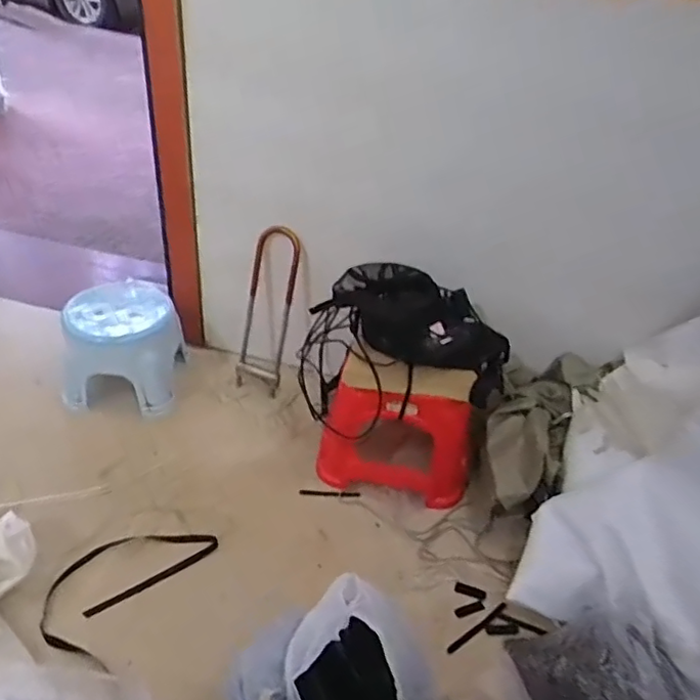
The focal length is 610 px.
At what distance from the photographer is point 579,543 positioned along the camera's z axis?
1.048 m

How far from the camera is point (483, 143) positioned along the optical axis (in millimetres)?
1694

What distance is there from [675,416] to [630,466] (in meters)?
0.145

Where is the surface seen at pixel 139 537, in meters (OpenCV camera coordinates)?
(-0.397, 0.355, 1.150)

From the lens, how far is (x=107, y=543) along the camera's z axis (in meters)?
1.137

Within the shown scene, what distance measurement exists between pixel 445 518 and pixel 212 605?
1.666 ft

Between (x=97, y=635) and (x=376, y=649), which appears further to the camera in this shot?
(x=97, y=635)

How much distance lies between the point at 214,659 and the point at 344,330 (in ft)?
2.146

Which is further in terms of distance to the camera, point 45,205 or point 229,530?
point 45,205

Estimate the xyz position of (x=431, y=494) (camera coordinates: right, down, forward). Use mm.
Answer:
(171, 304, 1278)

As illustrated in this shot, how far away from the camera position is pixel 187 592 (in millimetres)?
1096

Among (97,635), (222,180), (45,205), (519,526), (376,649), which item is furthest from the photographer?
(45,205)

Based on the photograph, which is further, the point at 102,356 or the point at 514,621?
the point at 102,356

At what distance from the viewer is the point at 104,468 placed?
1269mm

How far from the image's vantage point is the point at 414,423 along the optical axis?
1215 mm

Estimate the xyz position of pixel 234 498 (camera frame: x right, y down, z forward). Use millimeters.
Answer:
(-233, 301, 1232)

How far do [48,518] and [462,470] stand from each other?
0.810 metres

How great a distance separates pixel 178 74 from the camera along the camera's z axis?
4.109ft

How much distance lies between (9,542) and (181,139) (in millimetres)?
882

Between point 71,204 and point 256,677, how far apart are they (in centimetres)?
235.1

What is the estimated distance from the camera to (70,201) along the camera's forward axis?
2.608 m

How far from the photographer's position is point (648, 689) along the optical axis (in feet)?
2.647

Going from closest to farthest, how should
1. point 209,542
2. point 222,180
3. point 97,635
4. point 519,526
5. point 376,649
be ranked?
point 376,649, point 97,635, point 209,542, point 519,526, point 222,180
